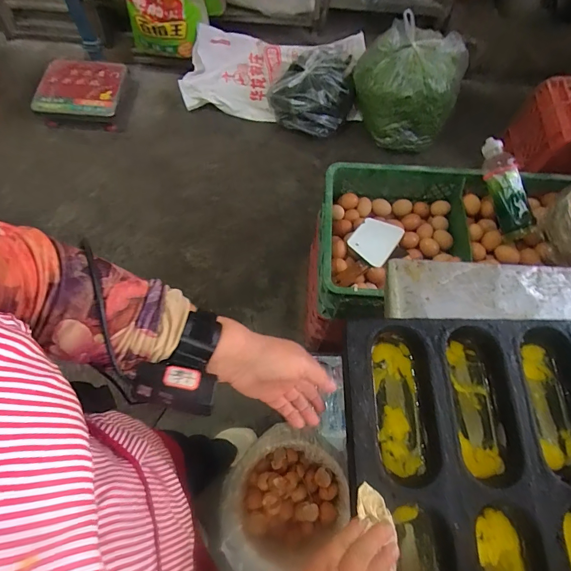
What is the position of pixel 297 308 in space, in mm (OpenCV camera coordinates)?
(43, 80, 1302)

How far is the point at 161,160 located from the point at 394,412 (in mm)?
1461

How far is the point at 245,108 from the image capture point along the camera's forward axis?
1660mm

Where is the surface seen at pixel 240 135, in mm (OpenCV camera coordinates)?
(-191, -638, 1592)

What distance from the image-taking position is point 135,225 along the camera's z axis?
1437 millimetres

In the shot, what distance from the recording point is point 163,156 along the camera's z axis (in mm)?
1573

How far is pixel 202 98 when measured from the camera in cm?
159.2

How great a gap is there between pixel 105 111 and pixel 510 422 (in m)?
1.685

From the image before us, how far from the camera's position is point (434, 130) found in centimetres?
157.6

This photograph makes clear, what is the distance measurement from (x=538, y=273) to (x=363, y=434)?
0.382 m

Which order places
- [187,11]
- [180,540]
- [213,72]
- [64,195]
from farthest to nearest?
[213,72]
[64,195]
[187,11]
[180,540]

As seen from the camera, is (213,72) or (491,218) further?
(213,72)

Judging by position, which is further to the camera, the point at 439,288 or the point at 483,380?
the point at 439,288

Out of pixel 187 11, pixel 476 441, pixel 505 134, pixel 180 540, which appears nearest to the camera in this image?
pixel 180 540

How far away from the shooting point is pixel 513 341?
18.87 inches

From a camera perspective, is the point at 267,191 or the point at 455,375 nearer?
the point at 455,375

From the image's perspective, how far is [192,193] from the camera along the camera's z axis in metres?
1.499

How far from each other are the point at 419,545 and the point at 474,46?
2031 mm

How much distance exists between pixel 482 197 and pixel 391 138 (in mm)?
763

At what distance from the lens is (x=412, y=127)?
1537 mm

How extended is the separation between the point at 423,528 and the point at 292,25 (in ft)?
6.953

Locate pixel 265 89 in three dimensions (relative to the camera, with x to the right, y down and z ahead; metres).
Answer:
(-0.092, -0.905, 1.731)

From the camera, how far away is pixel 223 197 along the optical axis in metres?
1.501
